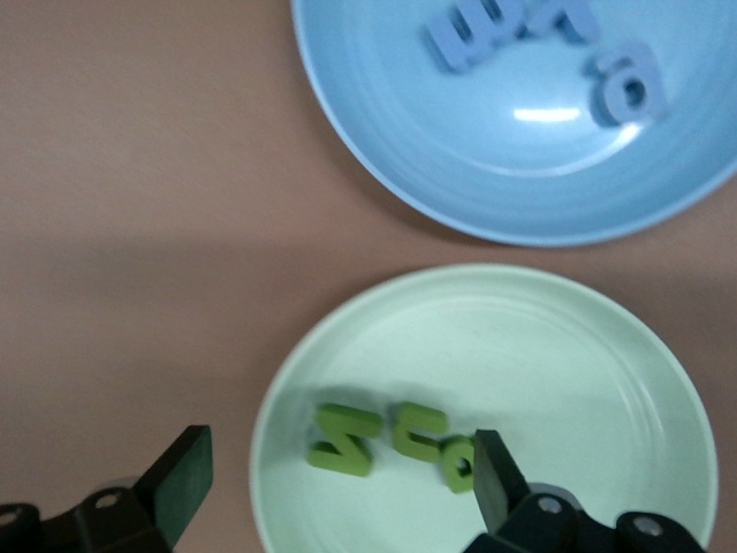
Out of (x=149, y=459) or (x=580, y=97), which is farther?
(x=149, y=459)

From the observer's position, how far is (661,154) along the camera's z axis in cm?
18.6

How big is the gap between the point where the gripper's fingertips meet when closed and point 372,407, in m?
0.05

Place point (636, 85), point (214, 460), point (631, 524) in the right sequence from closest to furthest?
point (631, 524)
point (636, 85)
point (214, 460)

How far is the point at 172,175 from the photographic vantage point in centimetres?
21.0

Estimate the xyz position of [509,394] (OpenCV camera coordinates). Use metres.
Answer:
(0.064, 0.053, 0.208)

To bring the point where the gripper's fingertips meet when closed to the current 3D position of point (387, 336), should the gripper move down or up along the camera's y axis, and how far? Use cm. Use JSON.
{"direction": "up", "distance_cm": 3.7}

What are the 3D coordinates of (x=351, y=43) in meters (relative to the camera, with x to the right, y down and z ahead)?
(-0.009, -0.102, 0.190)

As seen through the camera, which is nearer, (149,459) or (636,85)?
(636,85)

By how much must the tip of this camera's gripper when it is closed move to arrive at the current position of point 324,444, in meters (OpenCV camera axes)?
(-0.012, 0.015, 0.047)

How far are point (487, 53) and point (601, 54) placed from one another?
4.9 cm

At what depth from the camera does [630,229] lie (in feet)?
0.57

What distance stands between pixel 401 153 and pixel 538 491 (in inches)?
6.73

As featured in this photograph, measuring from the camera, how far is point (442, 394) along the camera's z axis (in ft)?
0.69

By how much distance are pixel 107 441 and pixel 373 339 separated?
0.15 m

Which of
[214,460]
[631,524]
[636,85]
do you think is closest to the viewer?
[631,524]

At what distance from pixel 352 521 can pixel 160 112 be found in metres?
0.22

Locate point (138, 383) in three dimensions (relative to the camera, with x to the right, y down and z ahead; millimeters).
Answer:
(-118, 52, 225)

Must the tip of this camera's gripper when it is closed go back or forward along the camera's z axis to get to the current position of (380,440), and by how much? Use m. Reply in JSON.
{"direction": "forward", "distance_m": 0.049}

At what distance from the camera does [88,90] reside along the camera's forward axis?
20.7 centimetres

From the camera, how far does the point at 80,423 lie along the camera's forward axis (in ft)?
0.76

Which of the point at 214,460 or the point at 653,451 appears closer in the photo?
the point at 653,451

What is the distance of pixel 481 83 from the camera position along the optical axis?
0.19m

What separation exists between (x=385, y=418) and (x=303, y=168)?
0.12m

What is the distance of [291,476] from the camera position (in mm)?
209

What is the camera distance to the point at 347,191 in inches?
8.12

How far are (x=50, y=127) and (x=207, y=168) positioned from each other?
79 millimetres
